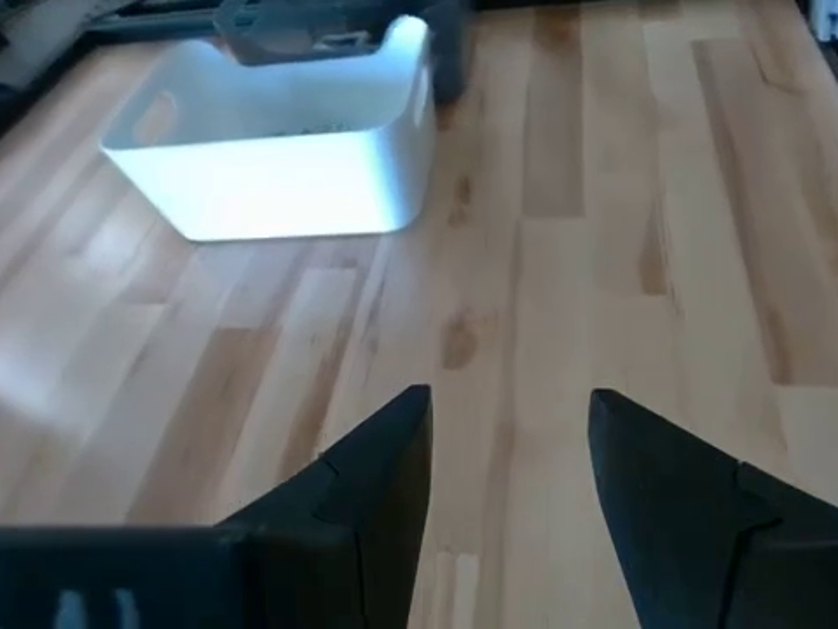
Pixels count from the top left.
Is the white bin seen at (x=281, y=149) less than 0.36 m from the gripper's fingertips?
Yes.
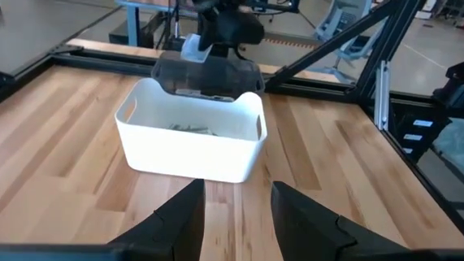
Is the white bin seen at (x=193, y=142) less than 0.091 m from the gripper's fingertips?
No.
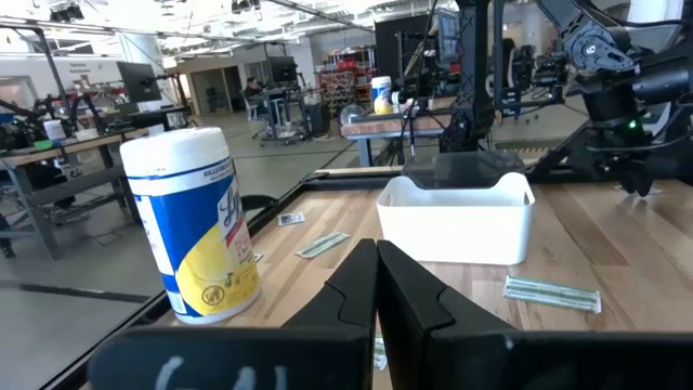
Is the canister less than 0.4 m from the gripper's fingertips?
Yes.
